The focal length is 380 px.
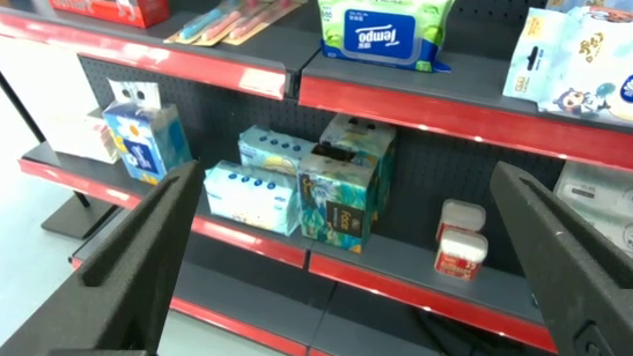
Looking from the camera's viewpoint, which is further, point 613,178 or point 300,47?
point 613,178

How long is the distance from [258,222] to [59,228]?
928mm

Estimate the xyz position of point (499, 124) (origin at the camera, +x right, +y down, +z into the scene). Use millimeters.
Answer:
(221, -65, 456)

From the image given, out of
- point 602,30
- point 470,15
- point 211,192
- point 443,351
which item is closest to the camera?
point 602,30

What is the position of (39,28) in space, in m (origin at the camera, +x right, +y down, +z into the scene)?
(-0.476, -0.258, 0.660)

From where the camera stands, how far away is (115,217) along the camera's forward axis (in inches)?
53.42

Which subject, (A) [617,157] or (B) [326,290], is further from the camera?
(B) [326,290]

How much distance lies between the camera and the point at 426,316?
1037 mm

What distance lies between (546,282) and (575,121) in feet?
1.381

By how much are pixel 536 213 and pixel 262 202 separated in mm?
691

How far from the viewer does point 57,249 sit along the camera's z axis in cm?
129.5

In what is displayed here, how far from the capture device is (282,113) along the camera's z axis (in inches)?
37.10

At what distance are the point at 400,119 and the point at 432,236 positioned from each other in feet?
1.324

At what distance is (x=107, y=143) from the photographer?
91.4 cm

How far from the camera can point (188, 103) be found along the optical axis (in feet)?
3.375

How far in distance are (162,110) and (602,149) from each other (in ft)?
2.488

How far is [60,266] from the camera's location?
4.098ft

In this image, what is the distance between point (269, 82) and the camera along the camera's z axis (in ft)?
1.775

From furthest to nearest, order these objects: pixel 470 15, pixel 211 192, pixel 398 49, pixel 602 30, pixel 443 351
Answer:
pixel 443 351 > pixel 211 192 > pixel 470 15 > pixel 398 49 > pixel 602 30

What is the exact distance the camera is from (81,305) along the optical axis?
7.3cm

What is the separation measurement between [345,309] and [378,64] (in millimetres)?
732

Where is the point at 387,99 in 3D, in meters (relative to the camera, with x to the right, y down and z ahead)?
(0.092, -0.101, 0.493)

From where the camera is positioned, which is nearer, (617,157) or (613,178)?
(617,157)
